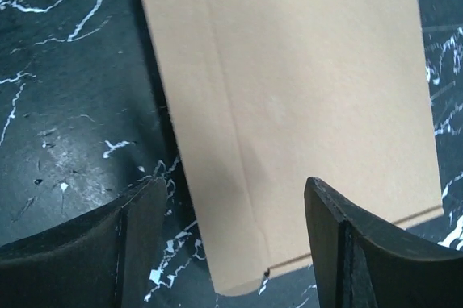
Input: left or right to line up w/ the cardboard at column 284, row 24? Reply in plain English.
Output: Relative to the end effector, the cardboard at column 284, row 24 falls on the right.
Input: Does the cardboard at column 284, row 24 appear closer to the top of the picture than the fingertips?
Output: Yes.
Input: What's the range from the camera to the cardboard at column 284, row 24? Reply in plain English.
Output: The z-distance from the camera to the cardboard at column 284, row 24 is 18.8 cm.
